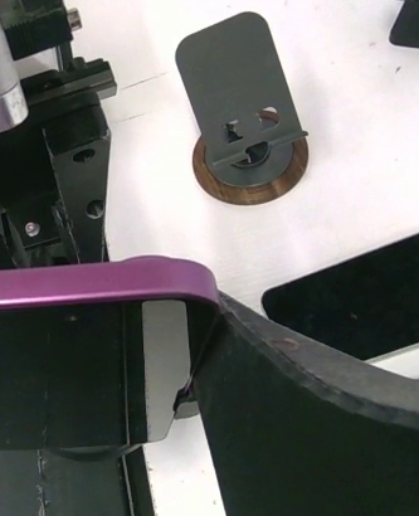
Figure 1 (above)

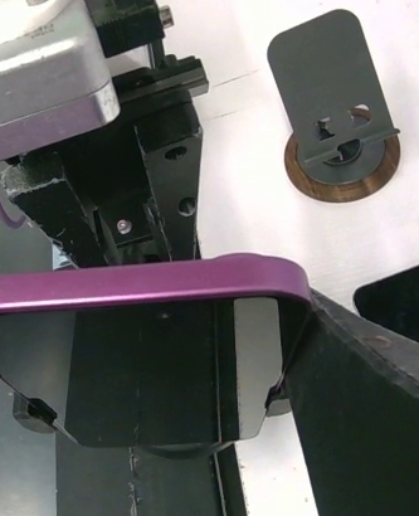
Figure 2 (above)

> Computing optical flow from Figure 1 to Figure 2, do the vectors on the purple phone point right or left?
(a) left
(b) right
(b) right
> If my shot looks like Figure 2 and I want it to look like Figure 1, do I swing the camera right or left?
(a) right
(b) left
(a) right
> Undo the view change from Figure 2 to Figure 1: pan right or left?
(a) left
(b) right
(a) left
